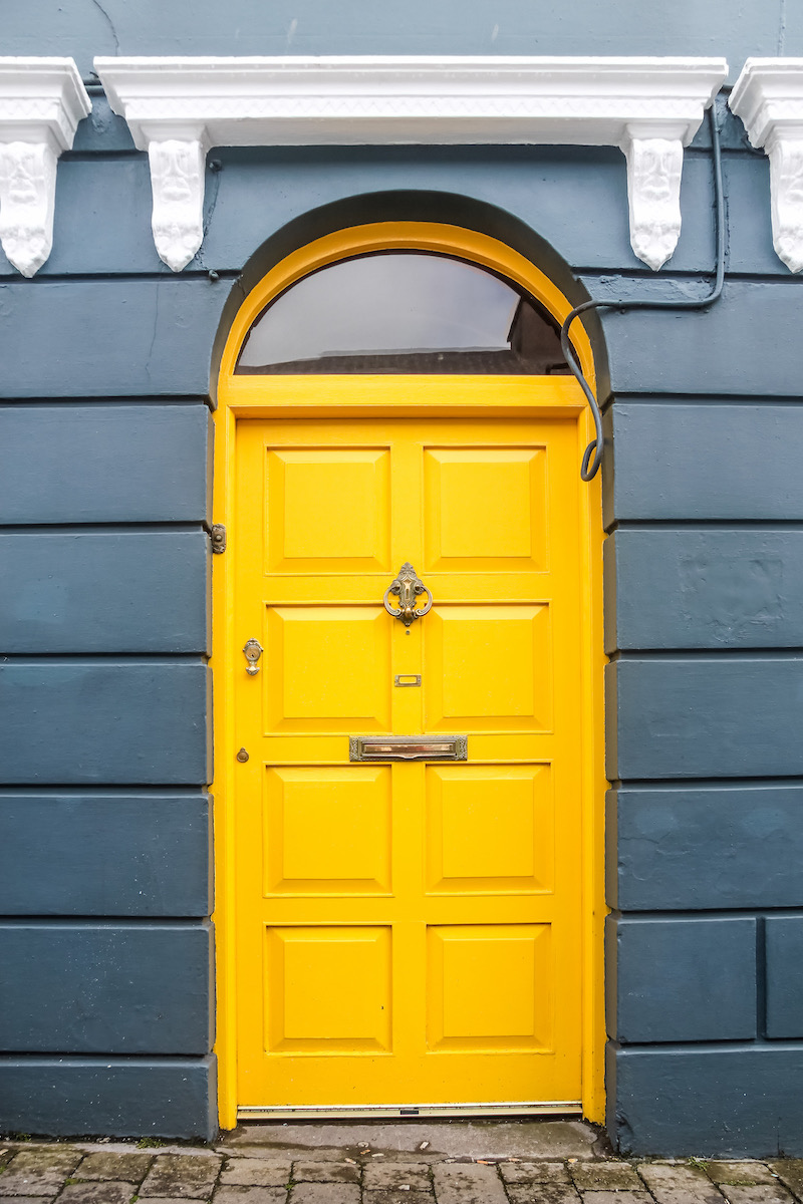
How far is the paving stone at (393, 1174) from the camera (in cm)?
268.8
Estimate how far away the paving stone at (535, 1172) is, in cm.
272.1
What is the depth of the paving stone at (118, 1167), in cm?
271.1
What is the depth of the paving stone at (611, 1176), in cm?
270.9
